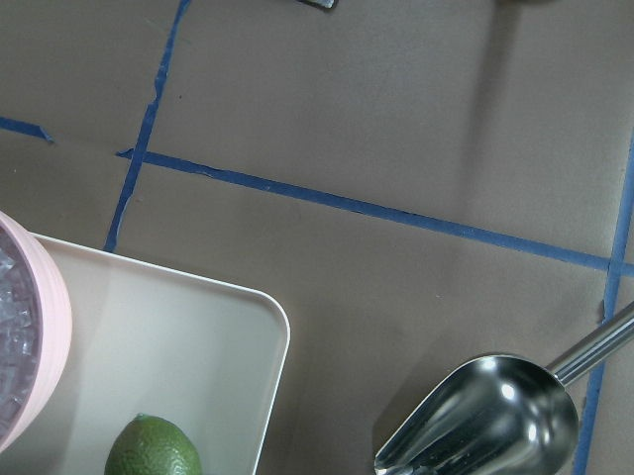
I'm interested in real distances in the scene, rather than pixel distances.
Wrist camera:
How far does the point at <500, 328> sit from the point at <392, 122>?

Approximately 190 mm.

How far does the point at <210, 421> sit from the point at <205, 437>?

Approximately 13 mm.

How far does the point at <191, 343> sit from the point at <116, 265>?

Approximately 89 mm.

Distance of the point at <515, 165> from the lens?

Approximately 380 mm.

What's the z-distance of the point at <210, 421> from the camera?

Approximately 359 mm.

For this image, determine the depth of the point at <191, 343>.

Approximately 367 mm.

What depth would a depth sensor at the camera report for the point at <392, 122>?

Approximately 388 mm.

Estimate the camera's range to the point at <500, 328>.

Approximately 366 mm.

